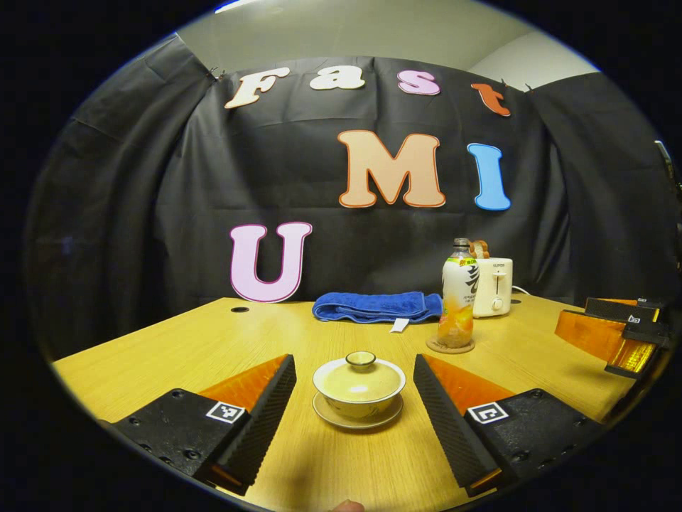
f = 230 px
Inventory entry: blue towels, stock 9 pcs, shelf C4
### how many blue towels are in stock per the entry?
9 pcs

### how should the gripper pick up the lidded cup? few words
Gently, keeping it level

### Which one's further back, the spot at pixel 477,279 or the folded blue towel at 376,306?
folded blue towel at 376,306

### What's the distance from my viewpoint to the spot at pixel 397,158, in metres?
0.702

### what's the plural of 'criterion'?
Criteria

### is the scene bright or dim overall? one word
Bright

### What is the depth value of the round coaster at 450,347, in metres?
0.336

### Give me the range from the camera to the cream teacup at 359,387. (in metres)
0.162

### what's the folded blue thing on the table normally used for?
It's a towel, used for drying or wiping things.

